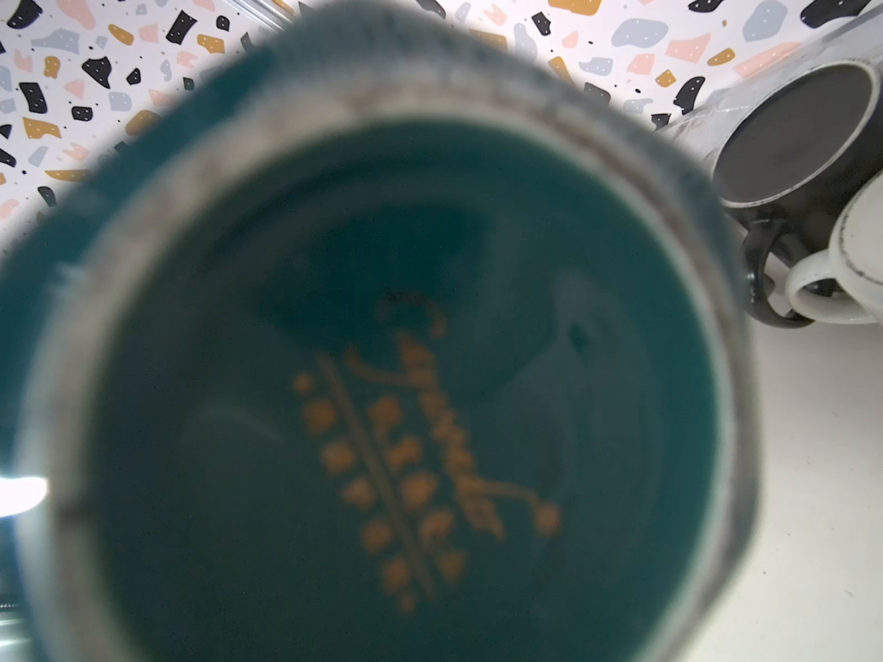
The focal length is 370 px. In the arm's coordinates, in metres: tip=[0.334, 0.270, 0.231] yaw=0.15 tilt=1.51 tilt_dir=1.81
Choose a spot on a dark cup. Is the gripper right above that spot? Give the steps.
Dark cup: at (809, 131)
Going straight down, the gripper lands: below the image
Offset right in the image ≈ 0.154 m
Offset up in the image ≈ 0.158 m
Image right, in the arm's axes = (cos(yaw), sin(yaw)) = (cos(0.15), sin(0.15)) = (0.989, 0.149)
Image up, in the arm's axes = (-sin(yaw), cos(yaw)) = (-0.149, 0.989)
Move = offset right × image right + offset up × image up = 0.154 × (0.989, 0.149) + 0.158 × (-0.149, 0.989) = (0.129, 0.179) m
Target = tip + move = (0.334, 0.270) + (0.129, 0.179) = (0.463, 0.449) m
Length of the move = √(0.129² + 0.179²) = 0.221 m
Lined up (within 0.02 m)? 0.221 ≥ 0.02, so no
